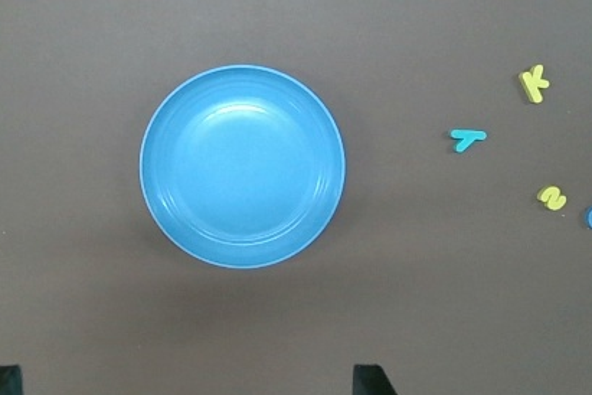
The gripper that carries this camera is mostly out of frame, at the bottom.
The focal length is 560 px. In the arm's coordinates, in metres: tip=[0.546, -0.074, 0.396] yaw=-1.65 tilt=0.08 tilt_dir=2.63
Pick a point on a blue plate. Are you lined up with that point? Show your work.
Blue plate: at (241, 152)
Where the gripper would land: (227, 166)
Gap right in the picture ~ 0.014 m
Gap up in the picture ~ 0.014 m
Picture right, in the arm's axes = (cos(yaw), sin(yaw)) = (cos(-1.65), sin(-1.65)) = (-0.079, -0.997)
Picture up, in the arm's axes = (-sin(yaw), cos(yaw)) = (0.997, -0.079)
Move = gap right * picture right + gap up * picture up = 0.014 * (-0.079, -0.997) + 0.014 * (0.997, -0.079) = (0.013, -0.015) m
Target = tip + move = (0.546, -0.074) + (0.013, -0.015) = (0.559, -0.089) m
Length of the move = sqrt(0.013**2 + (-0.015)**2) = 0.01985 m
Lined up (within 0.02 m)? 0.01985 < 0.02, so yes
